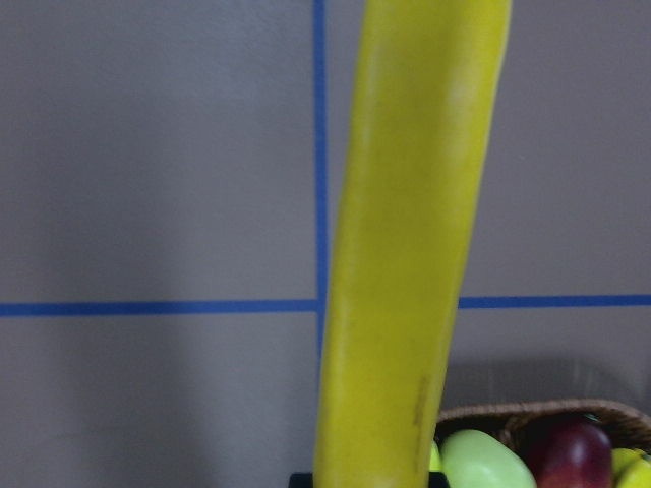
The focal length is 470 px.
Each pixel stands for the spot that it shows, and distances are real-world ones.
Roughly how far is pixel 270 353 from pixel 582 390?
0.923 ft

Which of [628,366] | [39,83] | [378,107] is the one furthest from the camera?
[628,366]

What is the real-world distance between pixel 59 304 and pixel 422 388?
0.319 metres

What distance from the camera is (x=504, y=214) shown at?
404 mm

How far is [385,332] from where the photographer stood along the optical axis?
0.126m

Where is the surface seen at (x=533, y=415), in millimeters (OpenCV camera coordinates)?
(167, 139, 377)

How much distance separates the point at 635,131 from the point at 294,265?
0.329m

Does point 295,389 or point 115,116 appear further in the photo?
point 295,389

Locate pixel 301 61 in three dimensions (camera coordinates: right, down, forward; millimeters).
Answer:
(-19, -144, 373)

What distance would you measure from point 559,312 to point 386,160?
14.44 inches

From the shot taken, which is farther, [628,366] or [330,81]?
[628,366]

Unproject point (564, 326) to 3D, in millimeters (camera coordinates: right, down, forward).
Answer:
(211, 75, 416)

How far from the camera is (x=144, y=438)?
14.37 inches

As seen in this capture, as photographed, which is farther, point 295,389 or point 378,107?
point 295,389

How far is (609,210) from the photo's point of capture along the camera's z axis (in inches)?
16.52

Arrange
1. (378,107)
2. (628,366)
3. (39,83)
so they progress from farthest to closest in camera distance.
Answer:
1. (628,366)
2. (39,83)
3. (378,107)

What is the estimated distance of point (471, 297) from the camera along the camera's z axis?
40.3 cm

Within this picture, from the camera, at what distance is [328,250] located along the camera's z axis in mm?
383

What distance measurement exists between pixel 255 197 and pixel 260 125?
57 mm

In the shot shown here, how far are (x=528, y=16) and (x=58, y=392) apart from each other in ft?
1.601

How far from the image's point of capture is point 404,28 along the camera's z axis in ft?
0.353

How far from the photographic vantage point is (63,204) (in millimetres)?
351

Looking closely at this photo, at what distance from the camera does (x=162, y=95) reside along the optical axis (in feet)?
1.176
